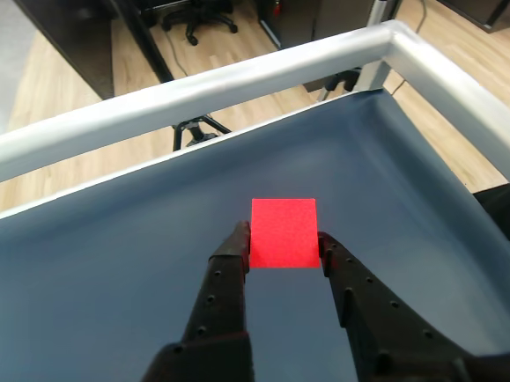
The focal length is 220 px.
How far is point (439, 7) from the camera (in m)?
1.899
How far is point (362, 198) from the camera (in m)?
0.247
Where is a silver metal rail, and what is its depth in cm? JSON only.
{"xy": [291, 64], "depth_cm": 22.4}
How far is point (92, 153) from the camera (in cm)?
111.3
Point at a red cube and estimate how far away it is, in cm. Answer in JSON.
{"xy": [284, 232], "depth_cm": 12.4}
